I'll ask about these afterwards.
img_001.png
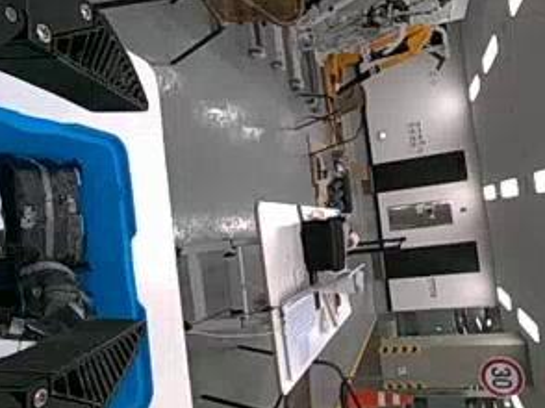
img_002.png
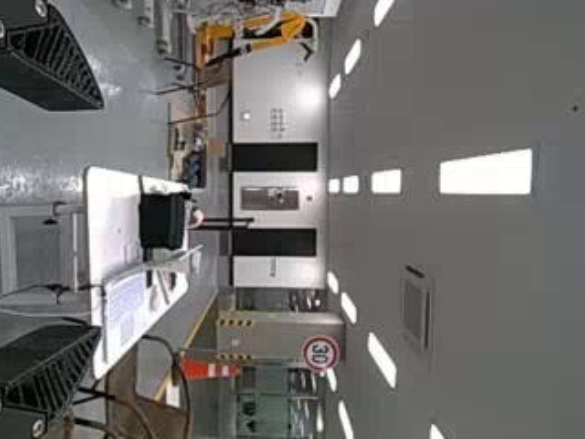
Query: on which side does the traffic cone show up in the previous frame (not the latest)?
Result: right
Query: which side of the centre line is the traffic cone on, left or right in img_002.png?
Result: left
